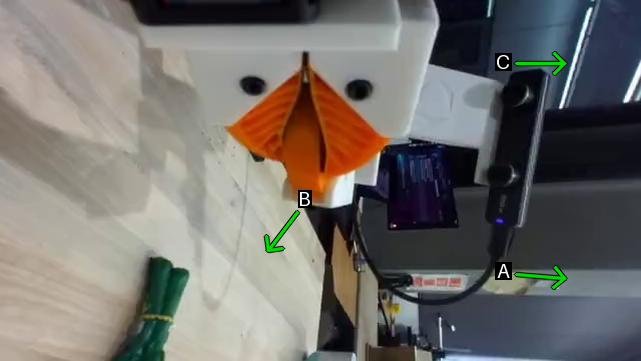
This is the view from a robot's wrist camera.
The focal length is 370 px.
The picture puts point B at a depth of 0.55 m.
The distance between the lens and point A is 2.67 m.
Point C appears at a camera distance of 3.99 m.
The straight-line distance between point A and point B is 2.89 m.
